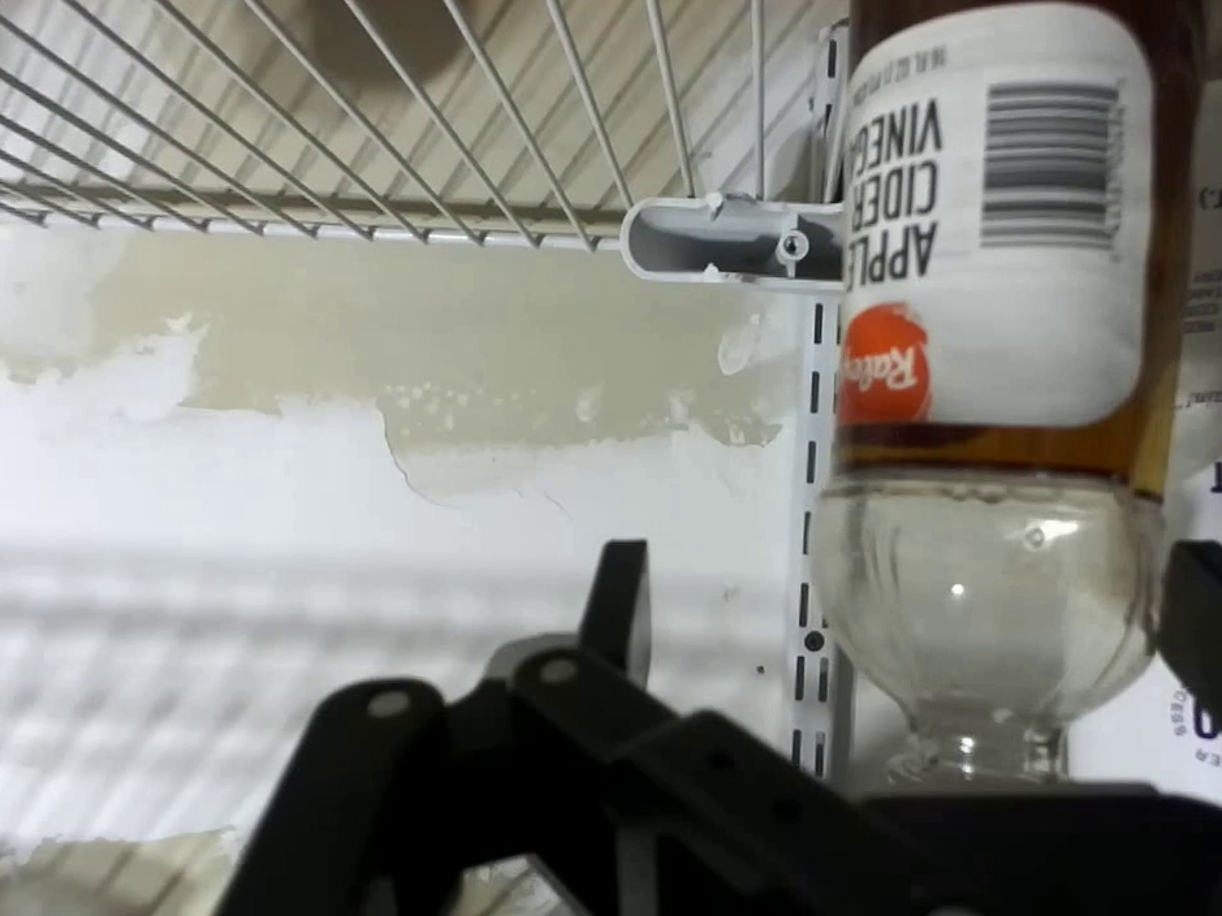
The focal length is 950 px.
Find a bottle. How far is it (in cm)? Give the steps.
Pixel: (1020, 111)
Endpoints: (840, 367), (1171, 391)
Size in the image = sqrt((1171 - 840)**2 + (391 - 367)**2) = 332 px
Actual size ~ 5.1 cm
Distance = focal length * actual size / size in the image = 950 * 5.1 / 332 = 14.6 cm
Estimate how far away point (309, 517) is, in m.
0.44
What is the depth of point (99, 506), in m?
0.44
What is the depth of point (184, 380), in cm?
44.4
